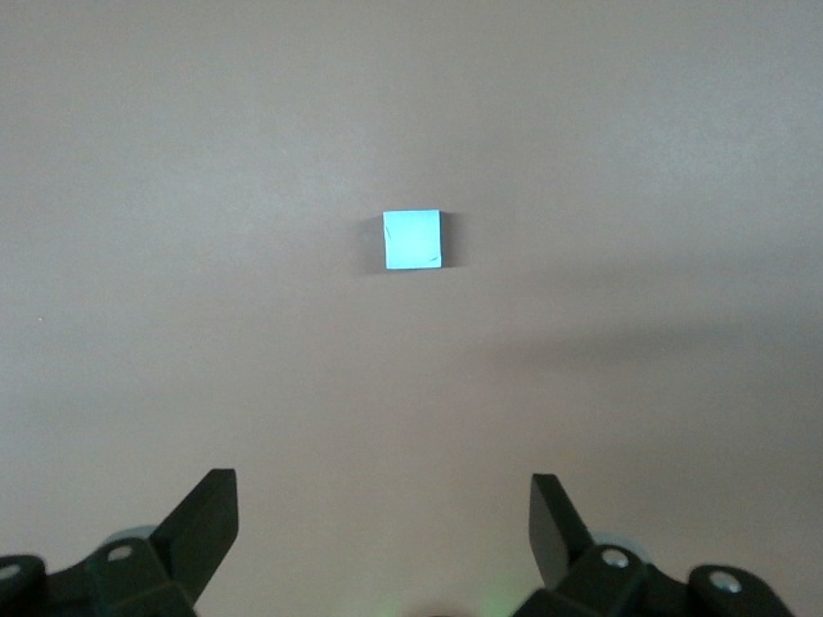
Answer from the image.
Q1. Based on the wrist camera, what up or down move of the end effector aligns it with the blue block, in inches? Return JSON. Positive means up.
A1. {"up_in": 4.6}

Q2. Forward distance along the gripper's pointing direction, fingertips to the blue block, in inches? Return JSON.
A2. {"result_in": 14.8}

